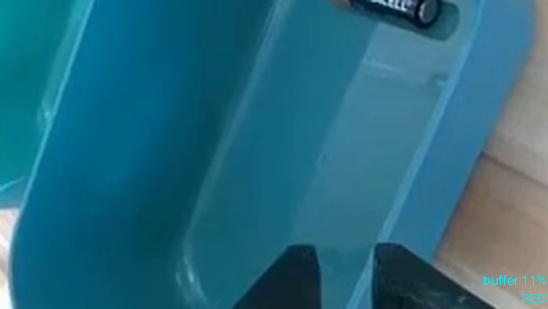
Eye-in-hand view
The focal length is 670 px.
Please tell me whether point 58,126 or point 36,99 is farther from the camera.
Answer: point 36,99
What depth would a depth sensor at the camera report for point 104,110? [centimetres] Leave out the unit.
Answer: 26.9
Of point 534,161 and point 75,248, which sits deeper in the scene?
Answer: point 75,248
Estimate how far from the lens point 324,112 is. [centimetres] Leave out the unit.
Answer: 26.6
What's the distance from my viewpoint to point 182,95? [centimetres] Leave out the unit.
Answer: 28.6
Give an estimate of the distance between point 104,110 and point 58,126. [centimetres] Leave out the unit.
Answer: 1.9
